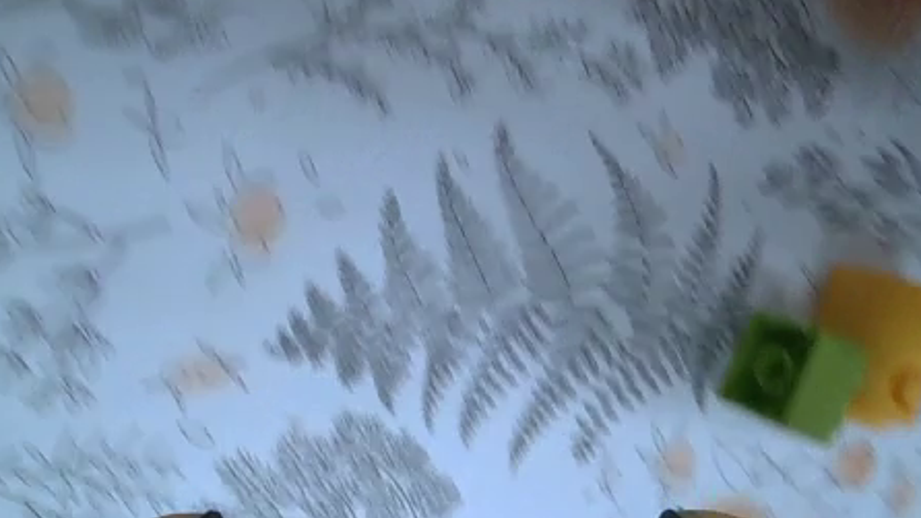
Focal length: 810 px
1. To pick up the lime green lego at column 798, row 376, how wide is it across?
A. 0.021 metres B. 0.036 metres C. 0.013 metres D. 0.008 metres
B
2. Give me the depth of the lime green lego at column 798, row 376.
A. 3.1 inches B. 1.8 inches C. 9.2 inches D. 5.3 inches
C
